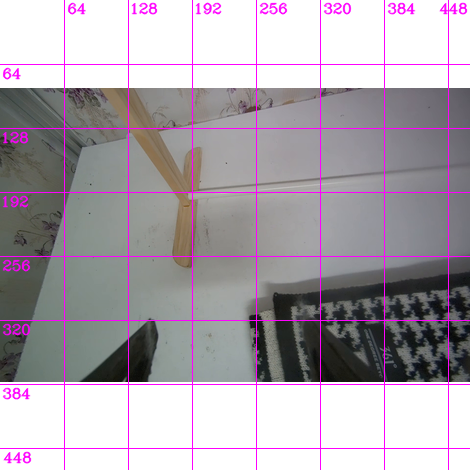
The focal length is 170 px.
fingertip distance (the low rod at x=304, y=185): 0.252m
